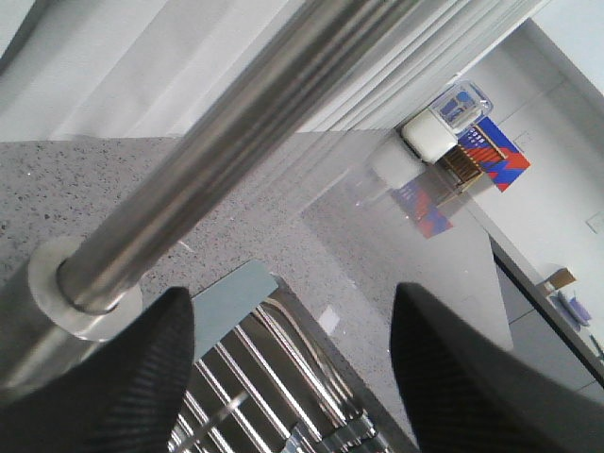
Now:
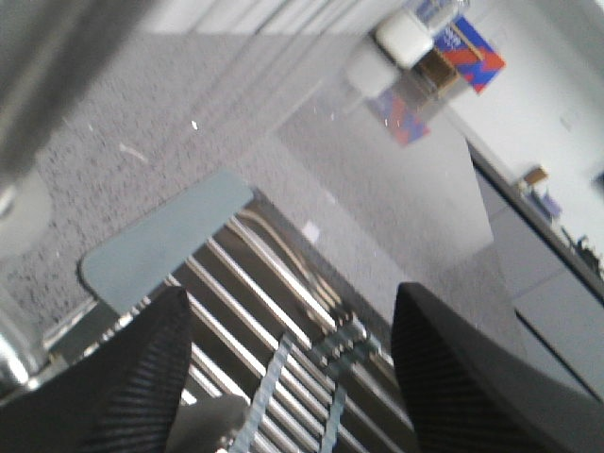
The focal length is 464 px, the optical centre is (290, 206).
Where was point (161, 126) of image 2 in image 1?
[204, 219]
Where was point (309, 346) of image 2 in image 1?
[318, 438]
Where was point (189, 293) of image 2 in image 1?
[211, 375]
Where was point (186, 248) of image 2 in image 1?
[216, 333]
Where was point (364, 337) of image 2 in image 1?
[372, 434]
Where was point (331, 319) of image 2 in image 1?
[342, 413]
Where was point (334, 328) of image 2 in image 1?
[344, 422]
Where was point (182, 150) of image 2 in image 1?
[220, 241]
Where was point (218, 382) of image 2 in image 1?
out of view
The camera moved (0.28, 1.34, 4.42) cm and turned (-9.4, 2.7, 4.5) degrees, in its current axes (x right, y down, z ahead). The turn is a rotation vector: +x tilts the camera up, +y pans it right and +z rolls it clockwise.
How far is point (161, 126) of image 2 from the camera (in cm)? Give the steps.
In image 1: (204, 219)
Lens distortion: small
Corrected for the turn = (204, 219) rotated by (9.4, -2.7, -4.5) degrees = (179, 150)
Shift in y = 150 - 126 = 24 px
Pixels from centre = 150 - 206 = -56 px
Depth = (focal length × move down - pixels from centre × move ahead) / shift = (464 × 1.34 - (-56) × 4.42) / 24 = (621.76 - (-247.52)) / 24 = 869.28 / 24 = 36.2 cm
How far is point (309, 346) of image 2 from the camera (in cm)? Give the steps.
In image 1: (318, 438)
Lens distortion: small
Corrected for the turn = (318, 438) rotated by (9.4, -2.7, -4.5) degrees = (309, 347)
Shift in y = 347 - 346 = 1 px, too small to triangulate
Depth ≈ 42.5 cm
